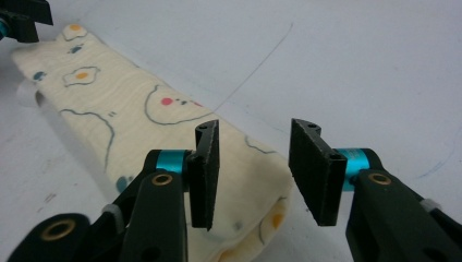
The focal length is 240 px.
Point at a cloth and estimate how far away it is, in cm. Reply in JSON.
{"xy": [129, 116], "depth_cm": 16.3}
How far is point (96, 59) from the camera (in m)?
0.214
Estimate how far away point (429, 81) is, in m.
0.145
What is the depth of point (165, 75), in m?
0.212
